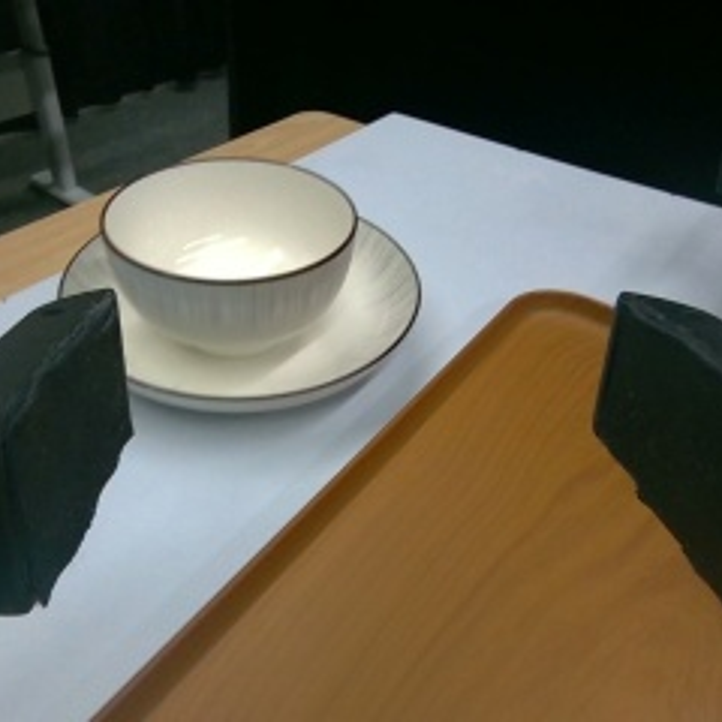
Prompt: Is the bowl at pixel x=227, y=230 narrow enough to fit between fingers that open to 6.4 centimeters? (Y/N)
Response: N.

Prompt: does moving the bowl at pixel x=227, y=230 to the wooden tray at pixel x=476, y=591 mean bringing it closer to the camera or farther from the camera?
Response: Closer.

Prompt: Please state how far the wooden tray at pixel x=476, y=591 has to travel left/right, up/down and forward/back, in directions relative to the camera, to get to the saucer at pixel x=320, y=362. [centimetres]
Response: Left by 5.7 centimeters, up by 8.3 centimeters, forward by 8.7 centimeters.

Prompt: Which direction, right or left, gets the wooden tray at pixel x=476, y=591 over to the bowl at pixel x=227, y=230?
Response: Left.

